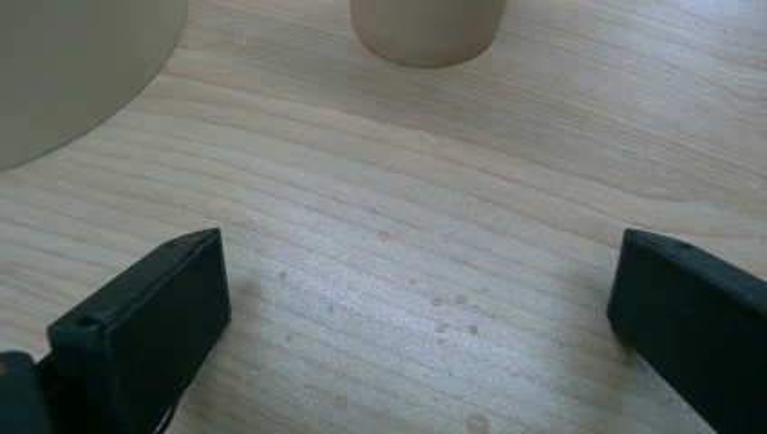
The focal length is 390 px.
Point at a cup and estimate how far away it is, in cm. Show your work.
Position in the image: (427, 33)
Edges: (357, 33), (494, 33)
Span in pixels = 494 - 357 = 137 px
Physical span ≈ 4.7 cm
Depth = focal length · physical span / span in pixels = 390 · 4.7 / 137 = 13.4 cm
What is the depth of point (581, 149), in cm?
12.0
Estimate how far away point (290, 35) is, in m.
0.142
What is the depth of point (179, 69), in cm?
13.5
